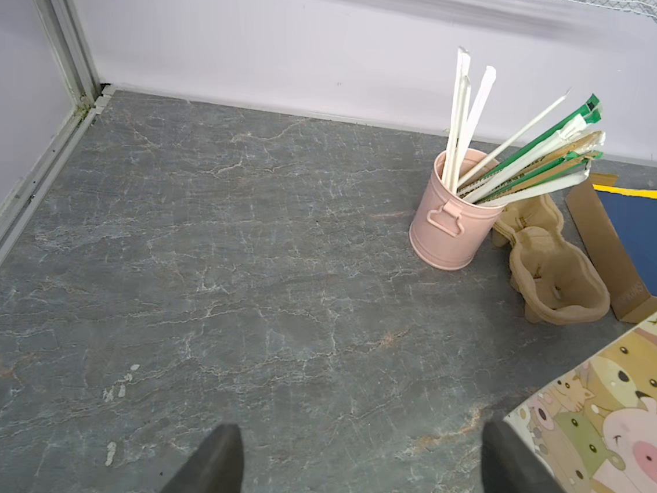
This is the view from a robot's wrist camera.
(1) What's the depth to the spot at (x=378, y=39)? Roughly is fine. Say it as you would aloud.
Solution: five hundred eighty-six millimetres
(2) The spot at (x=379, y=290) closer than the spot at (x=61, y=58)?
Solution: yep
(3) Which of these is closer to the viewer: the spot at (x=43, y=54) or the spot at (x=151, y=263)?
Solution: the spot at (x=151, y=263)
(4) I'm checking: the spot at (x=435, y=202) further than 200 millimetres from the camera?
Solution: yep
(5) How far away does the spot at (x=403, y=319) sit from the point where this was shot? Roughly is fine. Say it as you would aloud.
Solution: four hundred fifty-five millimetres
